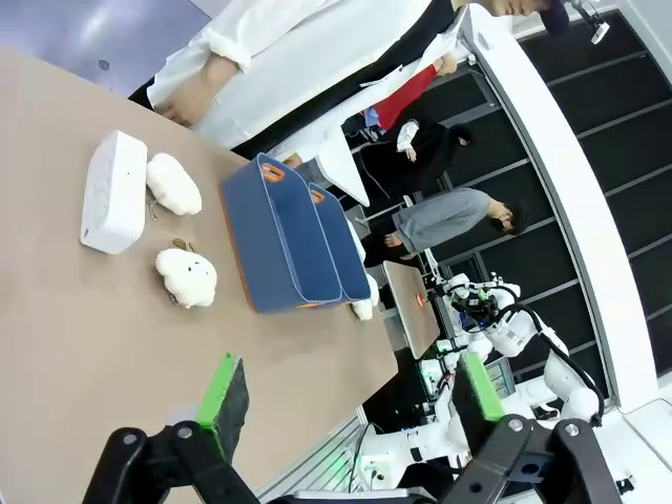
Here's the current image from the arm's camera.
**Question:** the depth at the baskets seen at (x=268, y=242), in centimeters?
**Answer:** 59.7 centimeters

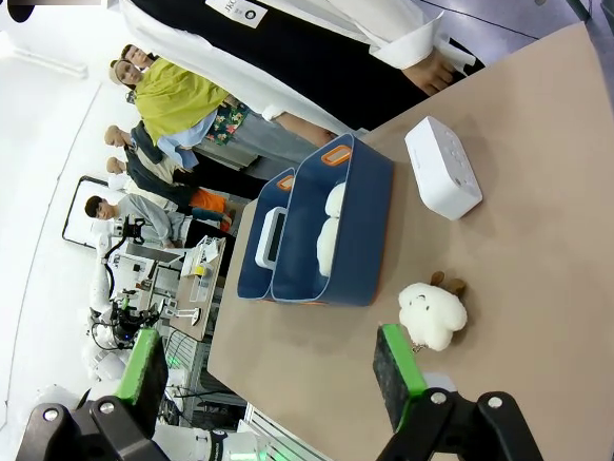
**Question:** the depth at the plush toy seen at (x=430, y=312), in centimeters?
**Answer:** 41.6 centimeters

